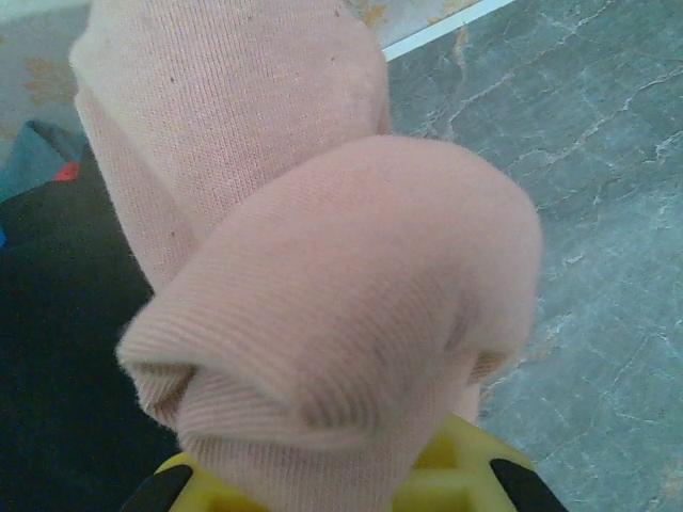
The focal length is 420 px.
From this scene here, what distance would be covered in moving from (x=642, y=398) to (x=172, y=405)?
29.4 centimetres

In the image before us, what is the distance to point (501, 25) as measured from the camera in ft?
1.05

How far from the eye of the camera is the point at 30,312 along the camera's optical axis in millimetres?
213

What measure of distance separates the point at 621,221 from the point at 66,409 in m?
0.35

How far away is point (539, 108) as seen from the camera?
11.90 inches

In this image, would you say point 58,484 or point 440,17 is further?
point 440,17

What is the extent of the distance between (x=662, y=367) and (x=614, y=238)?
0.08m

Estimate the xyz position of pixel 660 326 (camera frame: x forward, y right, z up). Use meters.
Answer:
(0.259, 0.202, -0.044)

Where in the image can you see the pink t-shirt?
(321, 277)

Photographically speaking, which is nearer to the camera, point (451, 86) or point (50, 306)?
point (50, 306)

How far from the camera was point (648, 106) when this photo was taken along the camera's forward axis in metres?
0.28

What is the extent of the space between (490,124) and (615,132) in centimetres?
8.2

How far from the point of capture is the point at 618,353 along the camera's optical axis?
0.26 m

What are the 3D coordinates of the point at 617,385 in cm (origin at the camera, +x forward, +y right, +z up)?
(25.9, 17.5, -8.0)

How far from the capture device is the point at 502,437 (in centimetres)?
27.1

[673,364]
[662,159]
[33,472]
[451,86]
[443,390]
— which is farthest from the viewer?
[451,86]

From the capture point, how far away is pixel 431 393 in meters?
0.06

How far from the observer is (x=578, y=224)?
28.2cm
